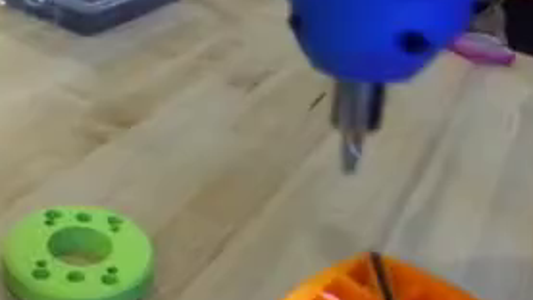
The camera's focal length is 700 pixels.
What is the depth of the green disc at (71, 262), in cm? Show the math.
Real span ~ 8.6 cm
Edge pixels: (0, 262), (152, 262)
Span in the image = 152 - 0 = 152 px
Depth = focal length * real span / span in the image = 700 * 8.6 / 152 = 39.6 cm
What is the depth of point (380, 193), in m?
0.56
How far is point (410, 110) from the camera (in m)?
0.69
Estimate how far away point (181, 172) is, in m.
0.53
